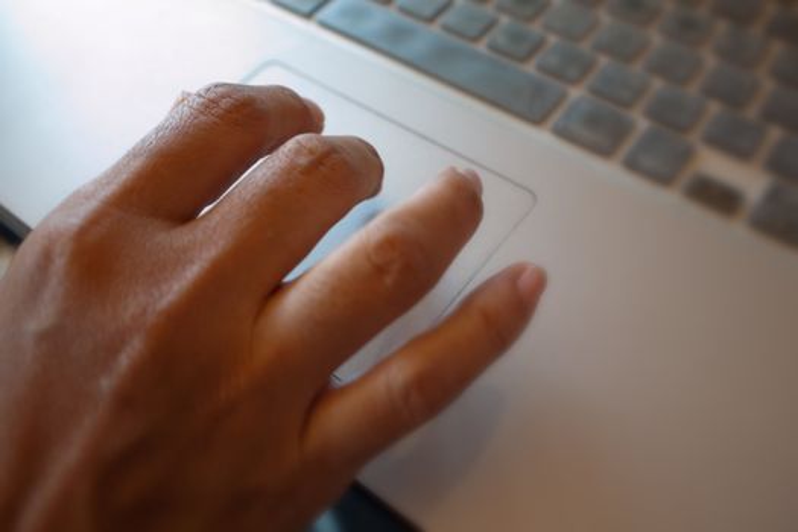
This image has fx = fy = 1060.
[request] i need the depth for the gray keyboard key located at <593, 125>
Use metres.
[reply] approx. 0.277 metres
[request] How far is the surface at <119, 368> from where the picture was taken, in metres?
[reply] approx. 0.227 metres
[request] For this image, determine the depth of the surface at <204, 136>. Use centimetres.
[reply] approx. 25.3 centimetres
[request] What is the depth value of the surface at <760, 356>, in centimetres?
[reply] approx. 24.4 centimetres
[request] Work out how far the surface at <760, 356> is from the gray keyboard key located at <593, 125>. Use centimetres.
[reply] approx. 7.4 centimetres
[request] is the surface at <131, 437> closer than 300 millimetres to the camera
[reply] yes
